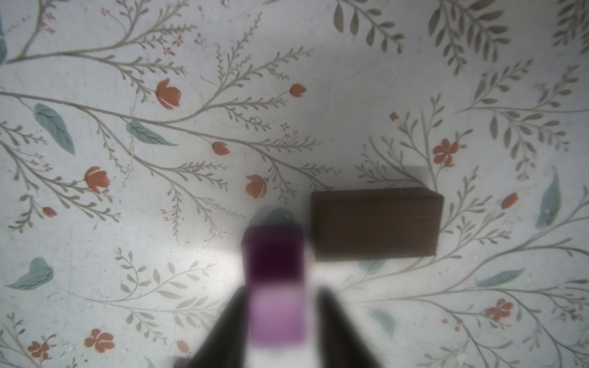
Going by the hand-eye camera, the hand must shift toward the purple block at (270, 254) up.
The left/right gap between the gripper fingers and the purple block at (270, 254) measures 8mm left.
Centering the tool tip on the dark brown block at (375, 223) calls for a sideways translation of 41mm right.
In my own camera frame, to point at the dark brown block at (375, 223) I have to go up.
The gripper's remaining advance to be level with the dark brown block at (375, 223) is 15mm.
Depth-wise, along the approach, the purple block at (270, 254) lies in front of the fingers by 9mm.
